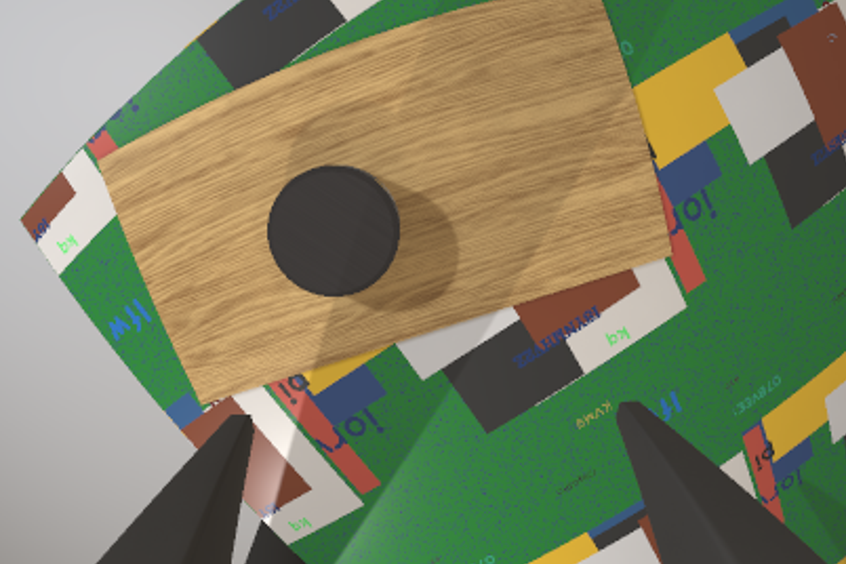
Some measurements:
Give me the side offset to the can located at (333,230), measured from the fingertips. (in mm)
44 left
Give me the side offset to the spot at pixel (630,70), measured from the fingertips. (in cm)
16.0 right
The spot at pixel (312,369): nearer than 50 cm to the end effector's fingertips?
Yes
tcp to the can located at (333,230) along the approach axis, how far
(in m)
0.221
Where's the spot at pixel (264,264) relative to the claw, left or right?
left
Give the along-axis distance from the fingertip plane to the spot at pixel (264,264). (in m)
0.251
